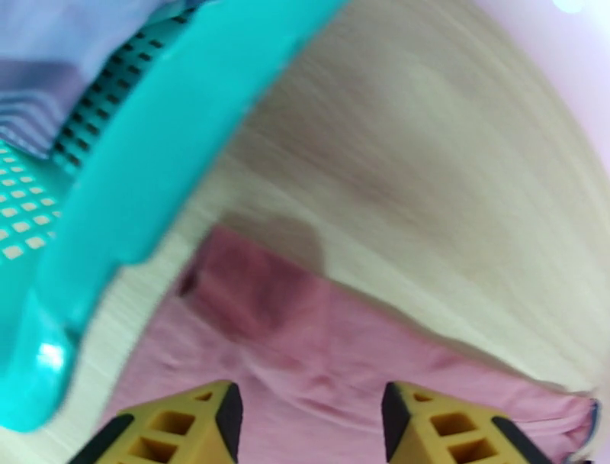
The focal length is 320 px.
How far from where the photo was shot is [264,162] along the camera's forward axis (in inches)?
5.59

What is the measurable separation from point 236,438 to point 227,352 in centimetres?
6.1

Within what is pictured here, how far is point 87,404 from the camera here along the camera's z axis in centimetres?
13.1

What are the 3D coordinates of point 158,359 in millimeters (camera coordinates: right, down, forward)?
(-74, 59, 138)

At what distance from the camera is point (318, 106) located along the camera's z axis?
145 millimetres

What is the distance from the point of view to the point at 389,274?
0.509 feet

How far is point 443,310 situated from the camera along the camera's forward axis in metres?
0.162

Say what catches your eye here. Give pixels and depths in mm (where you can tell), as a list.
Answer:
- pink cloth (306, 343): 150 mm
- teal basket wall (153, 169)
- grey shirt (60, 68)

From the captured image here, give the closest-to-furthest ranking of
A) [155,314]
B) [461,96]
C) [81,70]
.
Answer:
[81,70] → [155,314] → [461,96]

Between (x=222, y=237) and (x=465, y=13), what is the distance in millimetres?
217

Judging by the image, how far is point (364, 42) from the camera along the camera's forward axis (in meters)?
0.146

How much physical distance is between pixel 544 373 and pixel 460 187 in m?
0.180

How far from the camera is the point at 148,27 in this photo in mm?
123

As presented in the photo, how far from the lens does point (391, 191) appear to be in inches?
6.02

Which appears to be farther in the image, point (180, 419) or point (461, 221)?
point (461, 221)

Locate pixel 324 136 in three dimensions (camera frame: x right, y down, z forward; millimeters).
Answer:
(8, -48, 146)

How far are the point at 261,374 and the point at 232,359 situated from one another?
1.6 centimetres
